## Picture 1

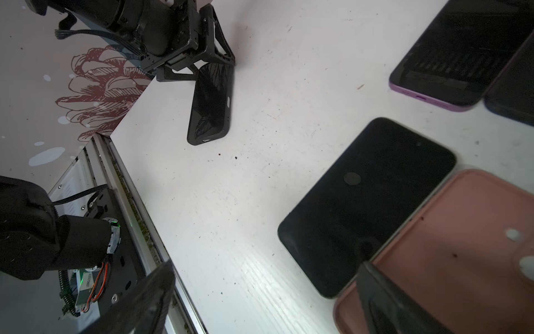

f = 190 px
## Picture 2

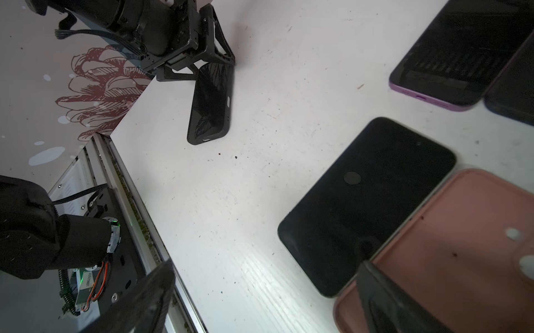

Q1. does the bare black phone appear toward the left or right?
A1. right

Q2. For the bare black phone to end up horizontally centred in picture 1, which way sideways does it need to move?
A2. left

